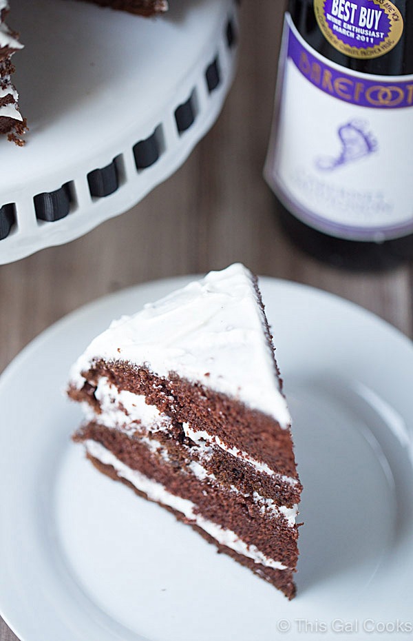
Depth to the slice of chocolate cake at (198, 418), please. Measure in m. ~0.499 m
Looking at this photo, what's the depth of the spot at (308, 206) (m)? ~0.592 m
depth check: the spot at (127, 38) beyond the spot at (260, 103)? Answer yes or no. no
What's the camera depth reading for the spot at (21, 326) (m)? ~0.599 m
